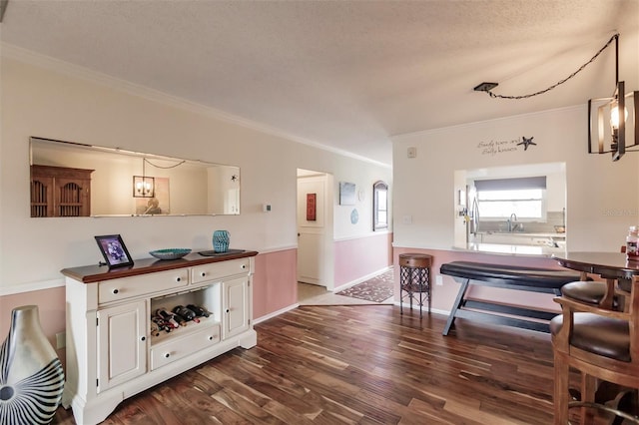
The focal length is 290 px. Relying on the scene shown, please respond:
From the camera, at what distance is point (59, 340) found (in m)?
2.04

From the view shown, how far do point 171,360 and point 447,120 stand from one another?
3.70m

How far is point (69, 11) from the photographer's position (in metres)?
1.54

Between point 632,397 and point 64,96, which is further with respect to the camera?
point 64,96

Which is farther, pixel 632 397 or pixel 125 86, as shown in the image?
pixel 125 86

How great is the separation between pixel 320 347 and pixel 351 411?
0.94 meters

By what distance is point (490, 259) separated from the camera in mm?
3461

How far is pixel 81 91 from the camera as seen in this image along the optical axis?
2.17 m

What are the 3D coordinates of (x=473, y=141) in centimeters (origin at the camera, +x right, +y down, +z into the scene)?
(191, -88, 357)

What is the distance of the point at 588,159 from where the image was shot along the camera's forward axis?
9.73 feet

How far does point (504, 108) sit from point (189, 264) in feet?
11.3

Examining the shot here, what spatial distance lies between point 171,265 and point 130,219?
1.87 feet

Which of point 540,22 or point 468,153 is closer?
point 540,22

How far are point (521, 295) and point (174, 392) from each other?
3594 millimetres

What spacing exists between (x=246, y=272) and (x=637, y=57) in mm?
3489

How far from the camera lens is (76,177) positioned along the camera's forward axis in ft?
6.94

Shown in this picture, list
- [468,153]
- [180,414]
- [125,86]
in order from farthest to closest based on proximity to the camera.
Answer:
[468,153]
[125,86]
[180,414]

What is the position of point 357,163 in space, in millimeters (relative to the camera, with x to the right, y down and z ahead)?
(734, -944, 5508)

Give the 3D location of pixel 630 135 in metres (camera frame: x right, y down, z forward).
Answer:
(3.06, -0.76, 2.84)

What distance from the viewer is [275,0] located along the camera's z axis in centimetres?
145

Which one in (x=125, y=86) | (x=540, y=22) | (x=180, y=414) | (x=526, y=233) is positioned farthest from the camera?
(x=526, y=233)

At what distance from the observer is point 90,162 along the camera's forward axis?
219 centimetres

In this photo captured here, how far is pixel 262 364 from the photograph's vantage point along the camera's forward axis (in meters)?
2.55
